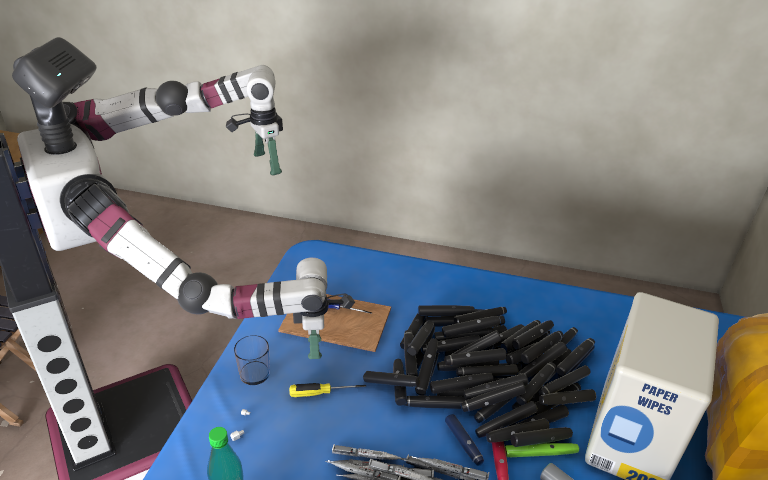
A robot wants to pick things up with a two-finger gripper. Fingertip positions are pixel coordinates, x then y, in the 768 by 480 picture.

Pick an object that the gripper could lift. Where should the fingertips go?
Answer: [[385, 394], [386, 369]]

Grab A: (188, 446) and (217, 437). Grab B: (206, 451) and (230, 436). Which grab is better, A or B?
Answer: B

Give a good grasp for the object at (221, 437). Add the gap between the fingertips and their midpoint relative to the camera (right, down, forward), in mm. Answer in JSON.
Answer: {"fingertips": [[205, 449], [234, 441]], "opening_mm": 51, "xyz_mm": [-287, 360, 1111]}

